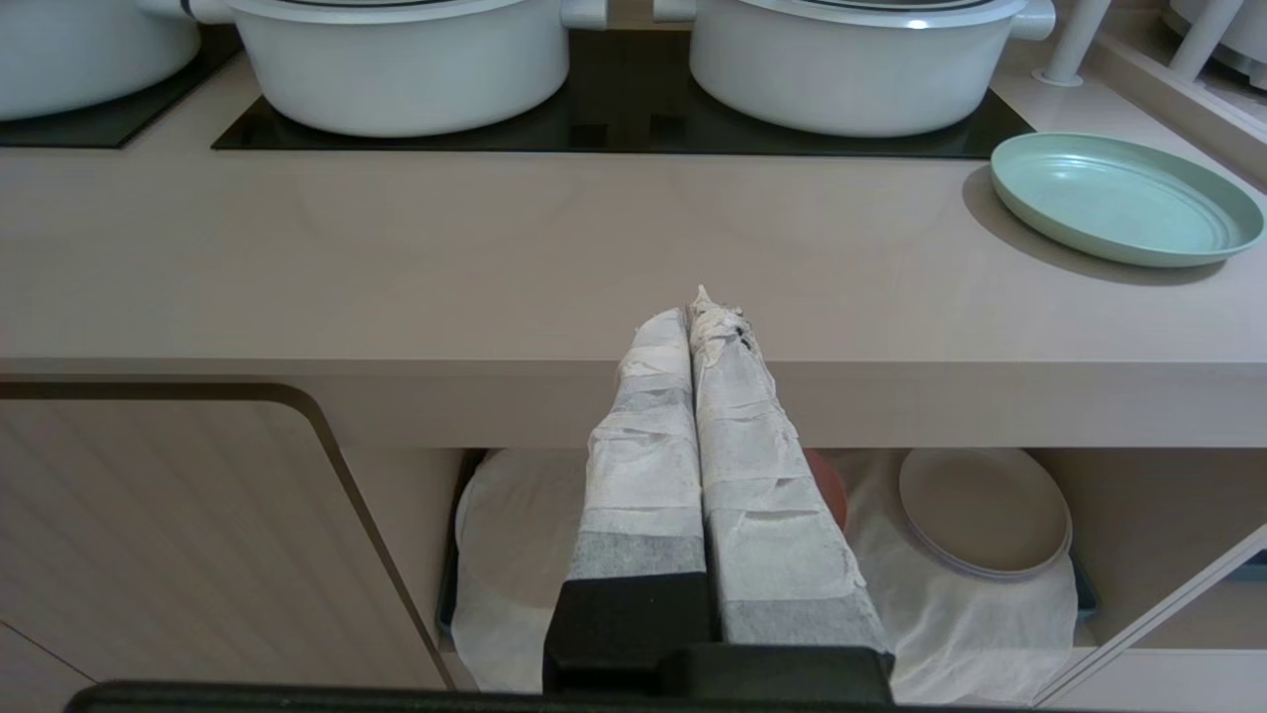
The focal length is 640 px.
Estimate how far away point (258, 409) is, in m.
0.404
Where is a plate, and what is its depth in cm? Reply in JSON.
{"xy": [983, 501], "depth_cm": 78.9}
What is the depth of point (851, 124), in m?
0.593
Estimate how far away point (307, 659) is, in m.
0.699
